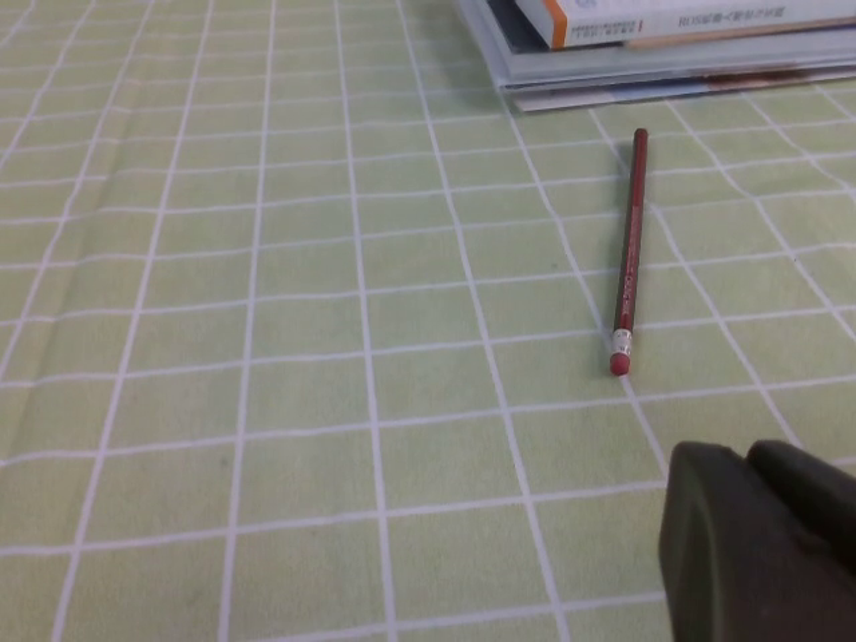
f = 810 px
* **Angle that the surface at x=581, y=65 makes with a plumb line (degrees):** 7 degrees
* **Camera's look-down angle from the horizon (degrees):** 40 degrees
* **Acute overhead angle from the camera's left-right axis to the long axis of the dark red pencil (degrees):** 76 degrees
